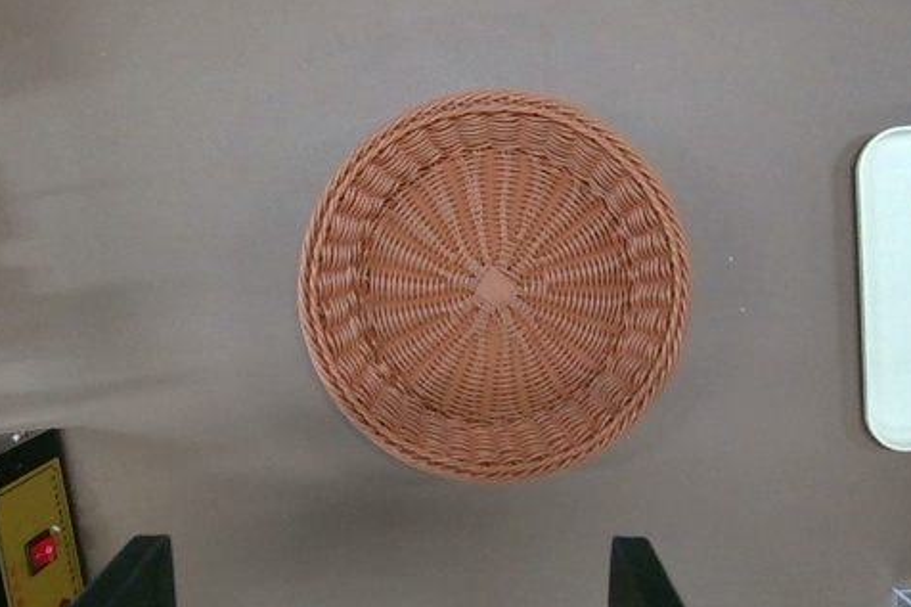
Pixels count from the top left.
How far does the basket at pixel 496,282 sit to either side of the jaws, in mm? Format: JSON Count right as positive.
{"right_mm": 50}
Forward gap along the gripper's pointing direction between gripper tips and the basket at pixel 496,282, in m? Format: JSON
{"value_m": 0.440}
